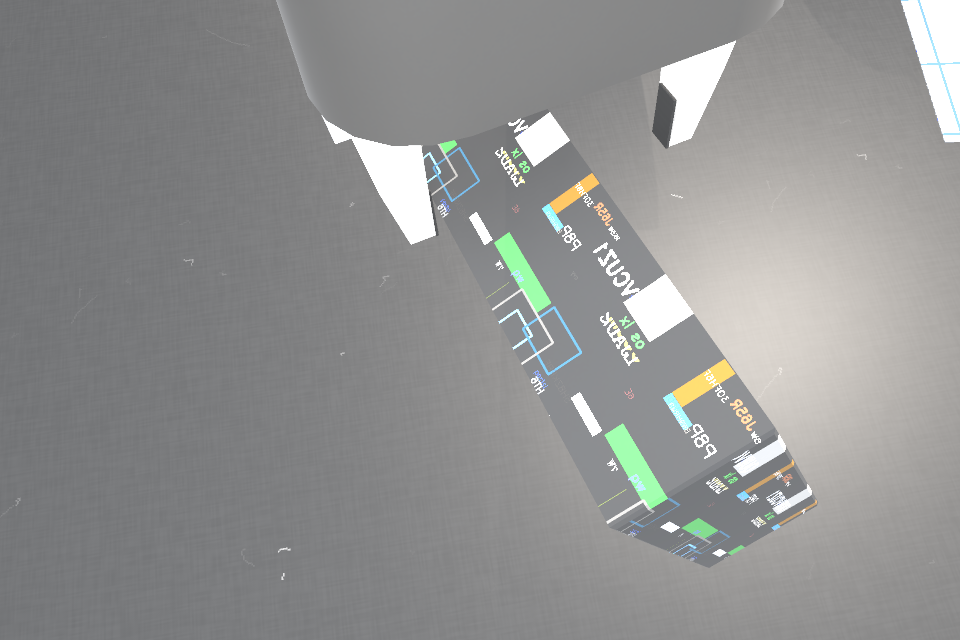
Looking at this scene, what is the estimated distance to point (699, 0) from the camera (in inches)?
6.04

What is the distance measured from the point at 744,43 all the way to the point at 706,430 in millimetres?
394

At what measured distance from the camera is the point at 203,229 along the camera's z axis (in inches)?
16.96

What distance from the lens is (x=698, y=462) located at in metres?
0.148

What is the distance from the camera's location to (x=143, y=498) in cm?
37.6

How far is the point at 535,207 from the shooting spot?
186 millimetres

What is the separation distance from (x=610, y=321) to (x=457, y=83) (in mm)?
58

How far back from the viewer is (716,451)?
148 mm

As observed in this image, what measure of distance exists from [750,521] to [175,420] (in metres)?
0.292

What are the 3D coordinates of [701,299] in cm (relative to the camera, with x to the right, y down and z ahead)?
(11.6, -1.1, 41.3)

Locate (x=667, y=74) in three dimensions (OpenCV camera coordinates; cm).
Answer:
(5.0, -6.5, 21.0)

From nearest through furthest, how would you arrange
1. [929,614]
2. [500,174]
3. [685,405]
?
[685,405], [500,174], [929,614]

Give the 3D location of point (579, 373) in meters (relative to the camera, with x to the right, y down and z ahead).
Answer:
(0.021, 0.011, 0.166)

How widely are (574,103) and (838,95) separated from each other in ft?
0.507

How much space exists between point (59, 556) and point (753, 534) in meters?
0.315

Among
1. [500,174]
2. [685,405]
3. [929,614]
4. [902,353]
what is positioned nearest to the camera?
[685,405]

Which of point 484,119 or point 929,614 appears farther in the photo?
point 929,614

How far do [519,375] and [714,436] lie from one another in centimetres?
25.1

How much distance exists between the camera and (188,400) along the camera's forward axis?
0.394 meters

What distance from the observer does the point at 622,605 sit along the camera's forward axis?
357mm

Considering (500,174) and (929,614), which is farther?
(929,614)

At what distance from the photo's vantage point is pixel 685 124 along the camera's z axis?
0.718ft
